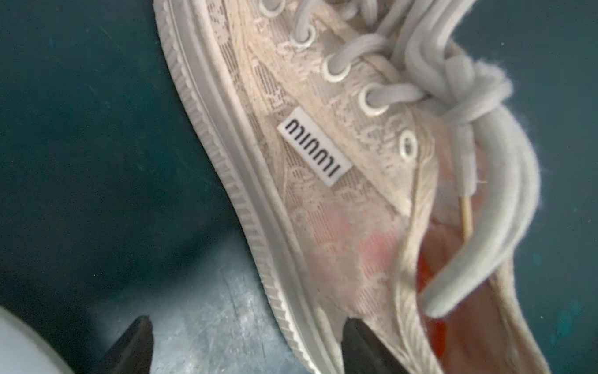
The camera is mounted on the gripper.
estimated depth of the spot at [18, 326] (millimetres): 92
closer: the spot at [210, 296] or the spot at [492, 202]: spot at [492, 202]
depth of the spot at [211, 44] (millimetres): 106
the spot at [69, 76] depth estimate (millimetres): 109
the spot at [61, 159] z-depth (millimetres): 108
